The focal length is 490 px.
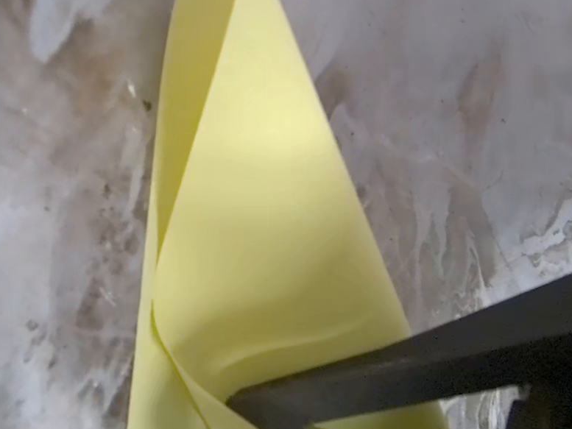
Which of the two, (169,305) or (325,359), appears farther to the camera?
(325,359)

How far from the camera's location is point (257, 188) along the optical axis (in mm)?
116

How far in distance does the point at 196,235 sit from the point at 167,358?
0.03m

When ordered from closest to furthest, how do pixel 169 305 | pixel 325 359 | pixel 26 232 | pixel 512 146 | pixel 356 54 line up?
pixel 26 232
pixel 169 305
pixel 325 359
pixel 356 54
pixel 512 146

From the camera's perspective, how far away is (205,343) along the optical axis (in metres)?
0.11

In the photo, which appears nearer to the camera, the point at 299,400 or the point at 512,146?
the point at 299,400

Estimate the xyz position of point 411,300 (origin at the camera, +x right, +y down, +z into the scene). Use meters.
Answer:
(0.038, 0.027, 0.178)

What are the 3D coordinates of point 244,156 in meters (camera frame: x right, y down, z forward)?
(-0.010, -0.012, 0.114)

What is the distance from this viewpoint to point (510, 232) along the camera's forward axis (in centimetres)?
24.2

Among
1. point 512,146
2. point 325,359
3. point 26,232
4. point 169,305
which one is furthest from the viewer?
point 512,146

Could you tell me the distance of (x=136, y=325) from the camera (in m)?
0.10

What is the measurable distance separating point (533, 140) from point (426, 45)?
9.7 cm

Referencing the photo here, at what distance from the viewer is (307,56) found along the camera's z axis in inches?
5.71

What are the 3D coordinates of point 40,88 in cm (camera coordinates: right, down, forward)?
(-4.4, -2.2, 8.3)

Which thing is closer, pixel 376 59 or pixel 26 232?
pixel 26 232

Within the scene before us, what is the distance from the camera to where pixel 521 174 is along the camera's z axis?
0.26 meters

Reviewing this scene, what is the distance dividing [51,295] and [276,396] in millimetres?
53

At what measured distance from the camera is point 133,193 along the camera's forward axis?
0.10m

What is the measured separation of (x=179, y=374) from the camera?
3.96 inches

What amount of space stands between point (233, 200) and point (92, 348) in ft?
0.14

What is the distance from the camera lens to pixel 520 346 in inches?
4.18

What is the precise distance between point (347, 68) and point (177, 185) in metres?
0.07
